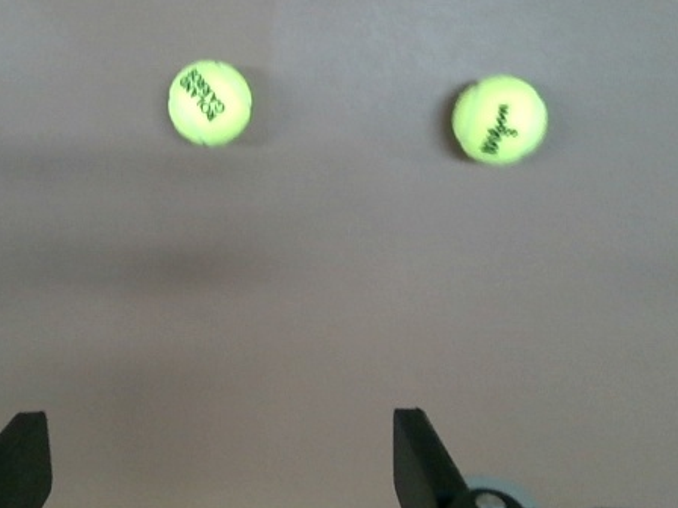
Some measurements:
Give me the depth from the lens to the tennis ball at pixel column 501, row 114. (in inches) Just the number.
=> 17.2
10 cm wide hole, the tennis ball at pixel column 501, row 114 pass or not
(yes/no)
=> Yes
